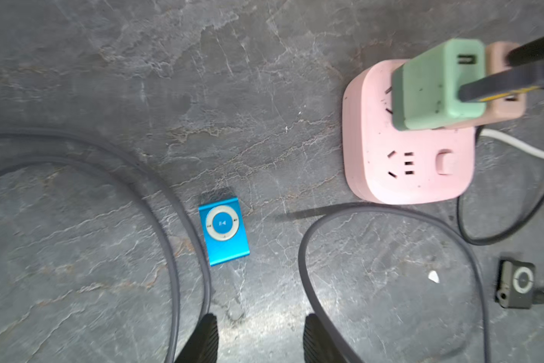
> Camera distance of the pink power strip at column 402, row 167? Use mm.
Maybe 183 mm.
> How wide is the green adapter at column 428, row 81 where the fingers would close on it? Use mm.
Around 45 mm, I'd say.
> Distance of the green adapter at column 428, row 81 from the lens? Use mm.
Somewhere near 149 mm.
